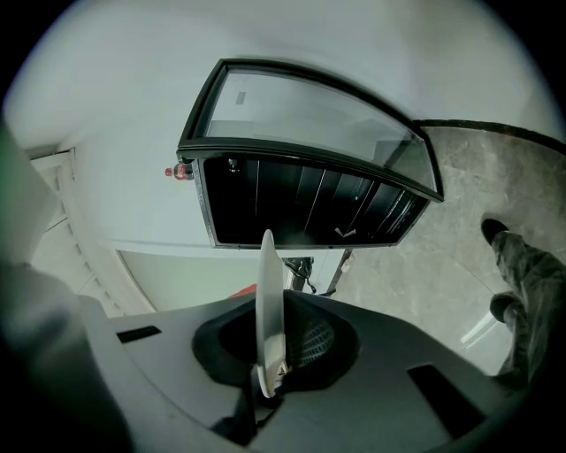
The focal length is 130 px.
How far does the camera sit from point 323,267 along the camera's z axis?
3.924 feet

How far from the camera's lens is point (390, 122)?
1.342 feet

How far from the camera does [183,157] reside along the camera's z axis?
248 millimetres

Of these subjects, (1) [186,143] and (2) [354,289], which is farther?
(2) [354,289]

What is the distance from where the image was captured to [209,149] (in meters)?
0.24

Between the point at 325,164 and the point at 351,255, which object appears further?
the point at 351,255

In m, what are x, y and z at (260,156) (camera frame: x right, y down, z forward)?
(-0.046, -0.149, 0.264)

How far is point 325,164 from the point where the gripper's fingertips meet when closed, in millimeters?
291

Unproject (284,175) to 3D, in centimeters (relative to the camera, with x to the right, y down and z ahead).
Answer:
(1.0, -24.5, 62.9)

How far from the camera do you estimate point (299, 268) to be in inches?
45.30

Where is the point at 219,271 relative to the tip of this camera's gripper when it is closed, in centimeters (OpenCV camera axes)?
(-60.6, 39.3, 110.0)

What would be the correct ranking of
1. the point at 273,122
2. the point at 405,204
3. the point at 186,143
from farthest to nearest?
the point at 405,204
the point at 273,122
the point at 186,143

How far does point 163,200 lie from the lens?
0.69 metres

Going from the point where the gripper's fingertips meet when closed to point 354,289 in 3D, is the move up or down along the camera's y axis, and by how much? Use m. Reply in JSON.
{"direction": "down", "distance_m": 0.546}

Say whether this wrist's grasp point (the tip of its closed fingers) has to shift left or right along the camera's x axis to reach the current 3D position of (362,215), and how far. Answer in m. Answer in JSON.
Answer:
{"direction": "right", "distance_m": 0.482}

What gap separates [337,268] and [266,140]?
4.237ft

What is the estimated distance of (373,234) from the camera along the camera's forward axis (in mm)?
672

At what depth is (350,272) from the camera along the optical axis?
1171mm

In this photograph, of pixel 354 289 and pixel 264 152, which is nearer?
pixel 264 152

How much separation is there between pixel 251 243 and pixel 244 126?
1.331ft

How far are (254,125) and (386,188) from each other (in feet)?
2.38

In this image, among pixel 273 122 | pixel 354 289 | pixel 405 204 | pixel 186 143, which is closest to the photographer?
pixel 186 143

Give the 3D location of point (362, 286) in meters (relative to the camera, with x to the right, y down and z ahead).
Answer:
(0.696, 0.527, 1.006)

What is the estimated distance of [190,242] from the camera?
0.88 metres

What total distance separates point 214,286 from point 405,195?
1.82 metres

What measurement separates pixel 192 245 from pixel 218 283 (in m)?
0.61

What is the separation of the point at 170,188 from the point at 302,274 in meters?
1.22
